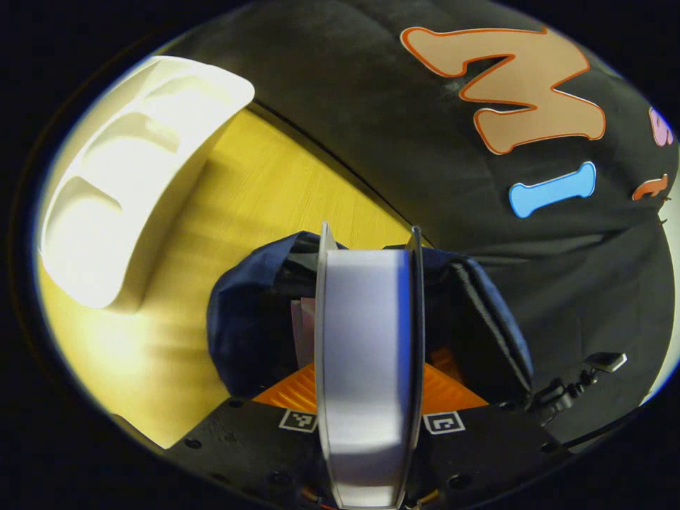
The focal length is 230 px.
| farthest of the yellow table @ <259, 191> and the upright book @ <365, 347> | the yellow table |
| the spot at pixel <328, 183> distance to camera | 47.1 cm |
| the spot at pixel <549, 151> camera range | 24.3 cm |
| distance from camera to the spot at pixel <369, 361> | 8.0 cm |
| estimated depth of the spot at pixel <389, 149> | 38.3 cm |
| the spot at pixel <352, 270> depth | 9.6 cm |
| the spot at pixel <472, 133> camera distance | 28.5 cm |
